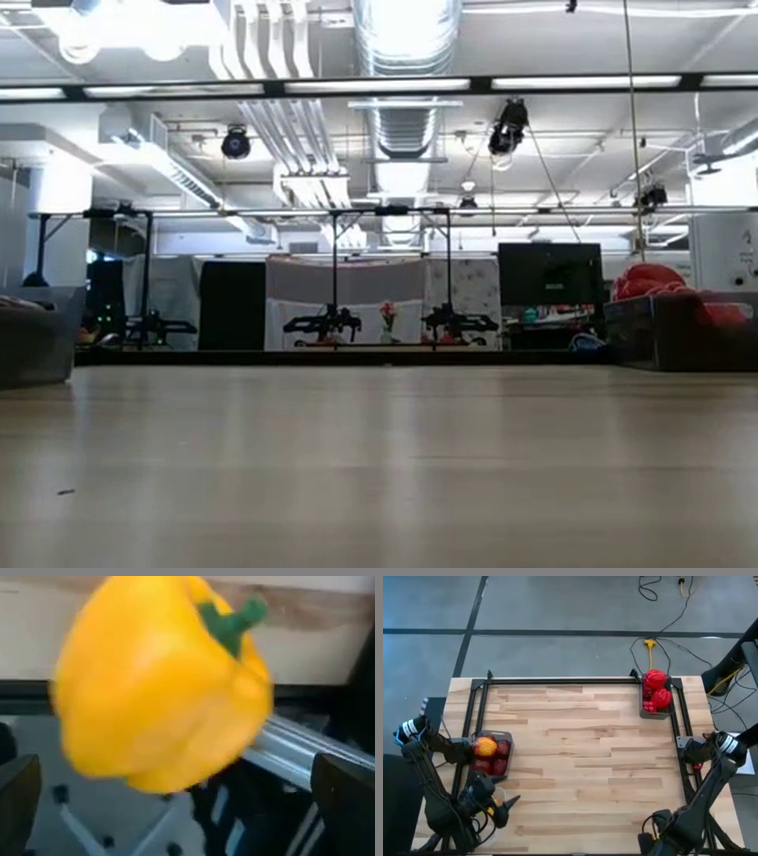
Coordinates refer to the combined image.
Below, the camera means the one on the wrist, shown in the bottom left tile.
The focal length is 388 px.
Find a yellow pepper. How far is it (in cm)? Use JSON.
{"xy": [164, 677], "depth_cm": 13.1}
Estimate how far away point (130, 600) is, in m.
0.14
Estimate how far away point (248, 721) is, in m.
0.16
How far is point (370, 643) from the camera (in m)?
0.22
